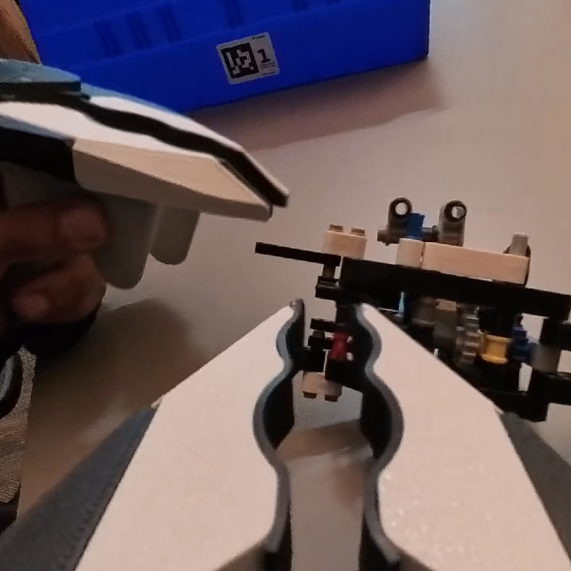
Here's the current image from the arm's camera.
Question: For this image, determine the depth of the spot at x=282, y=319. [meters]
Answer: 0.123 m.

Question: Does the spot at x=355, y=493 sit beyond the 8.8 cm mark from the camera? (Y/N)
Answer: Y.

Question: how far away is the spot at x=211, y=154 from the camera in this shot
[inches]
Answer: 8.0 in.

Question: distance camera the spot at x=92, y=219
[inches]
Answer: 8.0 in.

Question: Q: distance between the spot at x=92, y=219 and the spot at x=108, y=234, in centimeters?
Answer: 0.7 cm.

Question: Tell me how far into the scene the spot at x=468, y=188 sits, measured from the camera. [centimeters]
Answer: 29.0 cm.

